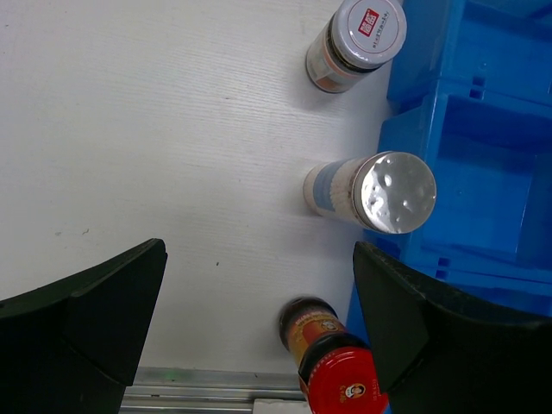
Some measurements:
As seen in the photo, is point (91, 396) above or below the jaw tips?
below
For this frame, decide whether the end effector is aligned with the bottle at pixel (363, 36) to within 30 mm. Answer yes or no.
no
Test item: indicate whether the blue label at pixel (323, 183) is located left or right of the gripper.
right
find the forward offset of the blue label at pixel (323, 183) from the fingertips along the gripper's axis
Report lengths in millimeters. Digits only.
133
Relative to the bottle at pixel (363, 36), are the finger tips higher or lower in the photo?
lower
